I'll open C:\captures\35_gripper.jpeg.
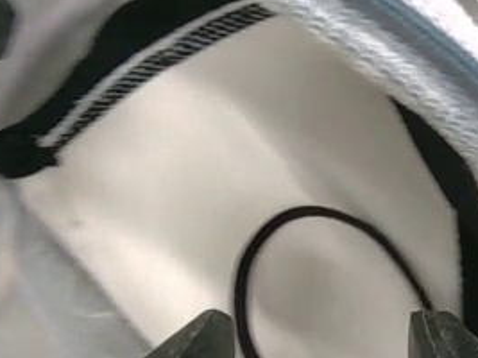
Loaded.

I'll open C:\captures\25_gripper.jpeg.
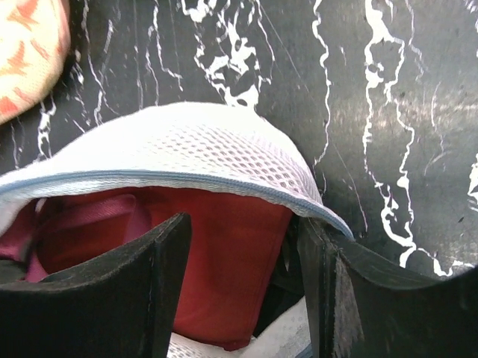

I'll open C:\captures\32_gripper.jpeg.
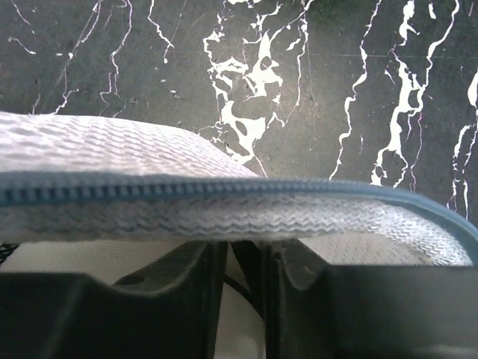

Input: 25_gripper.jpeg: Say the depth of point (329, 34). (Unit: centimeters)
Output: 21.3 centimetres
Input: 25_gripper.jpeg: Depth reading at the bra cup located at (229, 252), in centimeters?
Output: 19.1 centimetres
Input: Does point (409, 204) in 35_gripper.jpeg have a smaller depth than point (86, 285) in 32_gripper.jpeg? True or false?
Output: false
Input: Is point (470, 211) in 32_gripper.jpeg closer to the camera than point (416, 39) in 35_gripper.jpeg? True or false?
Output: false
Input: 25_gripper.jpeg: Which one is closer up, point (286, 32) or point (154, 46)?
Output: point (286, 32)
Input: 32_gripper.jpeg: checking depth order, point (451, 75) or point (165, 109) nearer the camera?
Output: point (165, 109)
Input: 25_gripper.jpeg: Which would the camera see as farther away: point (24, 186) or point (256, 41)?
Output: point (256, 41)
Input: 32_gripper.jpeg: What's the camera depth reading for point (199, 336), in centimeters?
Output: 7.4 centimetres
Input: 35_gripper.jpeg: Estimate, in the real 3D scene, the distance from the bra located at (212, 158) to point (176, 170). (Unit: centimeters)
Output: 1.0 centimetres
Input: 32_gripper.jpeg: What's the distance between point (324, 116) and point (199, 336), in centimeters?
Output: 15.9 centimetres
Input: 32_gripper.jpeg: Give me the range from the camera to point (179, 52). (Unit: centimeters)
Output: 18.5 centimetres
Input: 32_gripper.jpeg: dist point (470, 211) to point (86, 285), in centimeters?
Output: 25.6 centimetres
